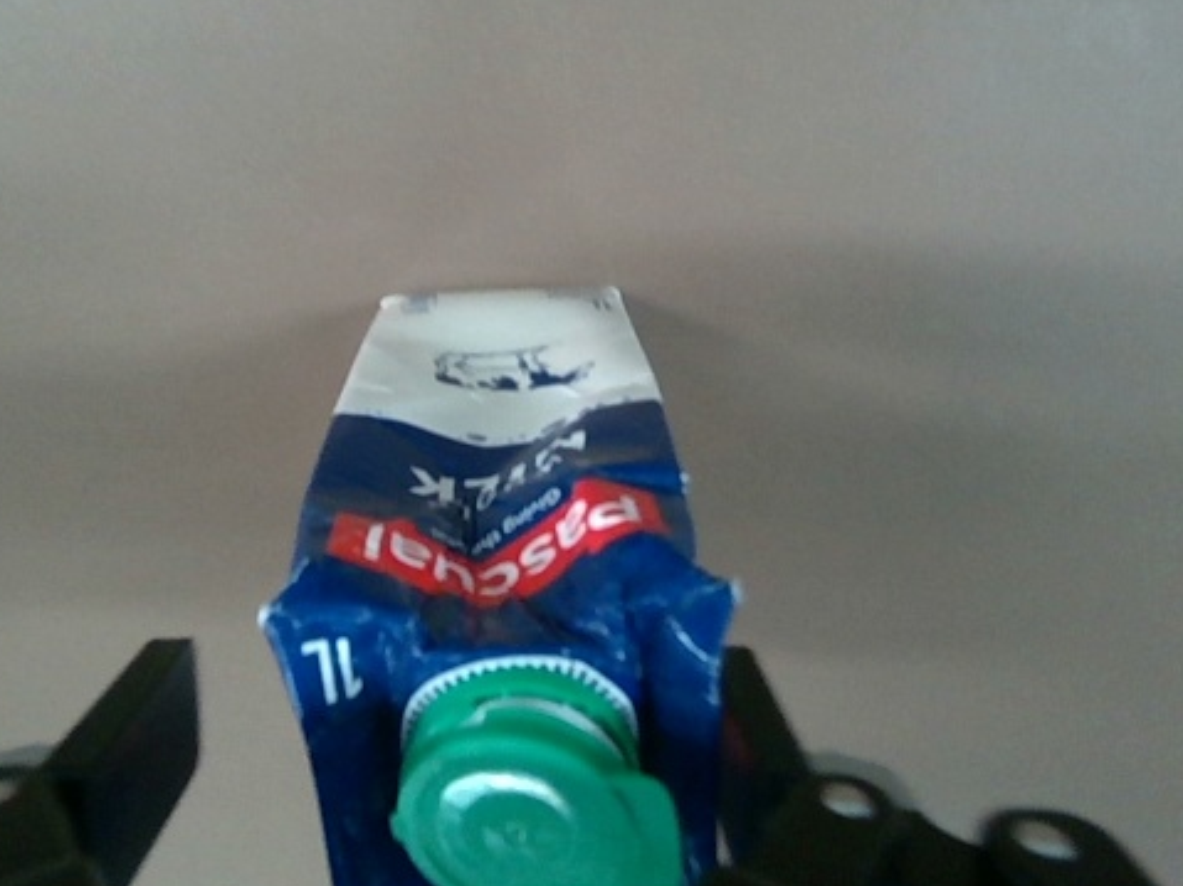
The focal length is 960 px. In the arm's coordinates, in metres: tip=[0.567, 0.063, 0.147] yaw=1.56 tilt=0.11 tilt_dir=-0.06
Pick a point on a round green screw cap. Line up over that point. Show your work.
Round green screw cap: pixel (522, 790)
Spot straight below the gripper: (459, 677)
Gap right in the picture ≈ 0.011 m
Gap up in the picture ≈ 0.017 m, after correcting for the viewing angle (in raw pixels, the point is below the landing spot)
Picture right, in the arm's axes = (cos(yaw), sin(yaw)) = (cos(1.56), sin(1.56)) = (0.011, 1.000)
Picture up, in the arm's axes = (-sin(yaw), cos(yaw)) = (-1.000, 0.011)
Move = gap right · picture right + gap up · picture up = 0.011 · (0.011, 1.000) + 0.017 · (-1.000, 0.011) = (-0.017, 0.011) m
Goal = tip + move = (0.567, 0.063) + (-0.017, 0.011) = (0.550, 0.074) m
Length of the move = √((-0.017)² + 0.011²) = 0.02025 m
Lined up already (within 0.02 m)? 0.02025 ≥ 0.02, so no
